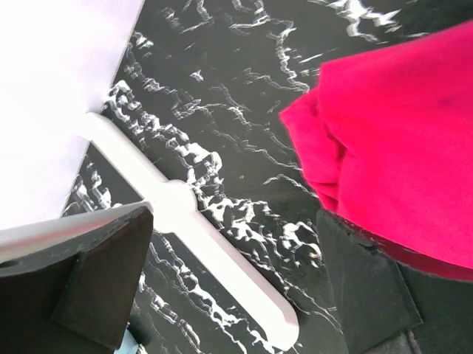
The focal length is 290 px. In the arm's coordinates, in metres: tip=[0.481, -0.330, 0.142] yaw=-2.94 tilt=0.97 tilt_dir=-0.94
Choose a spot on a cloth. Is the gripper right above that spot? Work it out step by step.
Cloth: at (381, 134)
Where the gripper would land: (308, 199)
Error right in the picture ≈ 0.062 m
Error up in the picture ≈ 0.050 m
Picture right, in the arm's axes = (cos(yaw), sin(yaw)) = (cos(-2.94), sin(-2.94)) = (-0.980, -0.200)
Picture up, in the arm's axes = (-sin(yaw), cos(yaw)) = (0.200, -0.980)
Move = error right * picture right + error up * picture up = 0.062 * (-0.980, -0.200) + 0.050 * (0.200, -0.980) = (-0.051, -0.061) m
New position = tip + move = (0.481, -0.330) + (-0.051, -0.061) = (0.430, -0.391) m
Distance to move = sqrt((-0.051)^2 + (-0.061)^2) = 0.080 m
Lined up (within 0.02 m)? 0.080 >= 0.02, so no
